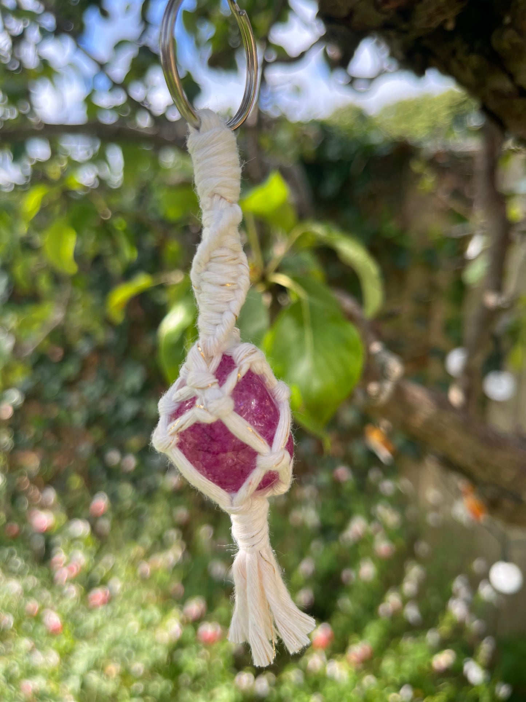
I need the width of the green leaf at x=315, y=353. Use centimetres. Leave out the unit.

3.8

What's the z-distance of the cream cotton cord at x=216, y=400 from the camera? Use centimetres. Leave out the unit.

12.0

With the gripper opened to 1 cm, will the pink gemstone at x=224, y=443 fit between the fingers? Return a boolean.

False

For my lab report, what is the width of the cream cotton cord at x=216, y=400? Use centimetres. Leave out the unit.

3.0

In the real world, how long is the cord tassel at x=262, y=590? Use centimetres. Leave out the unit.

3.8

Can you estimate how long the cream cotton cord at x=216, y=400 is? Use centimetres. Leave out the unit.

13.0

